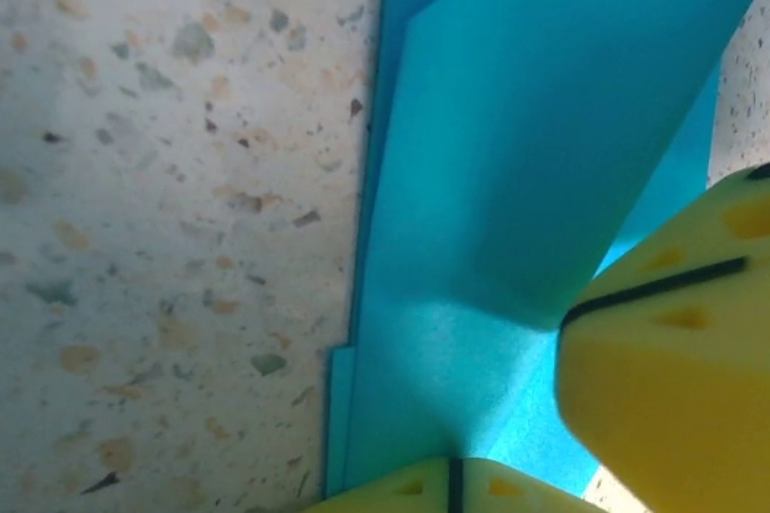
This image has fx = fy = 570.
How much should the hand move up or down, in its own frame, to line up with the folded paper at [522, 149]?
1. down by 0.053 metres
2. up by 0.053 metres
2.

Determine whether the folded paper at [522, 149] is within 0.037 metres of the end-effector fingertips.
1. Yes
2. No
2.

